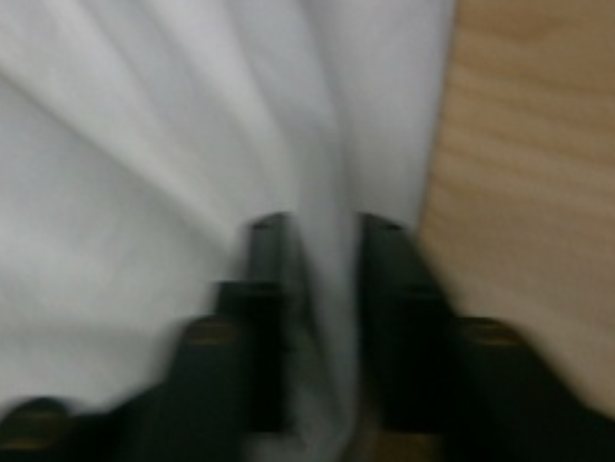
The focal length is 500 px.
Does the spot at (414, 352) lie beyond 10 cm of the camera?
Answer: Nope
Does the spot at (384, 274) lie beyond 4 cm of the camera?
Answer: Yep
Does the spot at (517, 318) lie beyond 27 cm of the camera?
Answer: Nope
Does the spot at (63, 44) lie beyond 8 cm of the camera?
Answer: Yep
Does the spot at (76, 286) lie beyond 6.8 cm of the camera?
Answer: Yep
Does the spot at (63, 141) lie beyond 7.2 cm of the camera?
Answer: Yep
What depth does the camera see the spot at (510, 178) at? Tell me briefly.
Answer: The distance between the lens and the spot at (510, 178) is 15.3 cm.
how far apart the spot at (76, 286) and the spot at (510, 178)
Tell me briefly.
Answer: Measured point to point, the spot at (76, 286) and the spot at (510, 178) are 14.1 cm apart.
